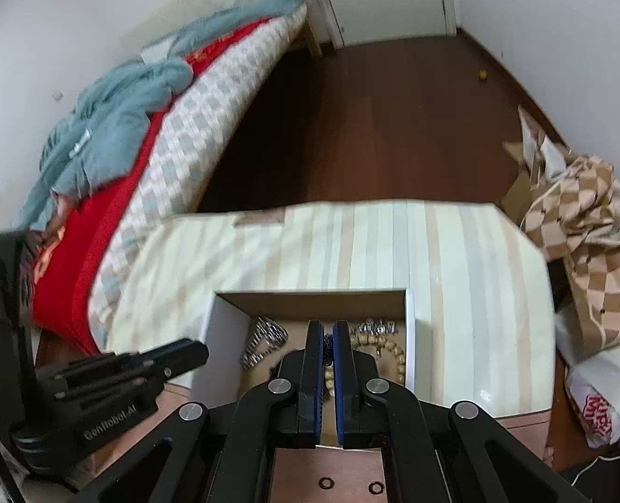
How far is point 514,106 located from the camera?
944 millimetres

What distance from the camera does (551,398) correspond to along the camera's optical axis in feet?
0.54

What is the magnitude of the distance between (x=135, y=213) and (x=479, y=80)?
159.0 centimetres

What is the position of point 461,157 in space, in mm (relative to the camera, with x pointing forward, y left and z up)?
(898, -546, 346)

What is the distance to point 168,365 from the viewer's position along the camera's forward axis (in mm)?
153

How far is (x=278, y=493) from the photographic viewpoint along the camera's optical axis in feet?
0.67

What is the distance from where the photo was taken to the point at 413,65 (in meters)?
1.33

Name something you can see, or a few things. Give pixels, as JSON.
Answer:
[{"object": "thin dark chain", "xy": [328, 349]}]

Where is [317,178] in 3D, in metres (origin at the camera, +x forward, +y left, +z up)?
(1.058, -0.026, 0.277)

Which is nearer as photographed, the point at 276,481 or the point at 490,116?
the point at 276,481

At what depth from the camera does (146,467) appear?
0.04 meters

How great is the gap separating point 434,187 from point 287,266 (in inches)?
28.78

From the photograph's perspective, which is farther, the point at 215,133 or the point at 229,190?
the point at 229,190

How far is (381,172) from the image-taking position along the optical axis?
3.198 ft

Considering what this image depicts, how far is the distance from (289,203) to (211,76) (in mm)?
533

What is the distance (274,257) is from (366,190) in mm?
694

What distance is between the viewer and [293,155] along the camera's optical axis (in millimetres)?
1171

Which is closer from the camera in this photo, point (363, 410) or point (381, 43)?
point (363, 410)
